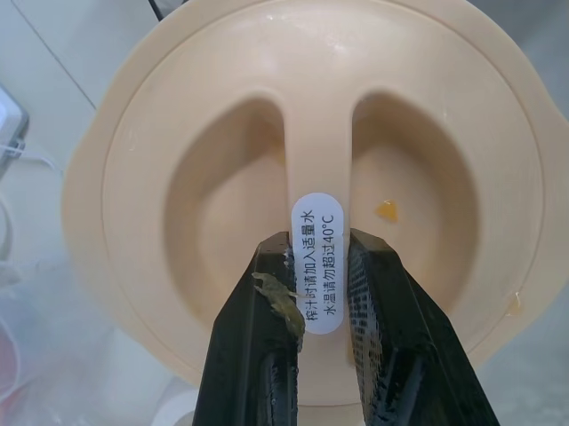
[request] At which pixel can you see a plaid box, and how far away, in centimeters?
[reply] No plaid box in view, so I can't say.
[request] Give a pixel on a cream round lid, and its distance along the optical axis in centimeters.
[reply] (302, 169), 9 centimeters
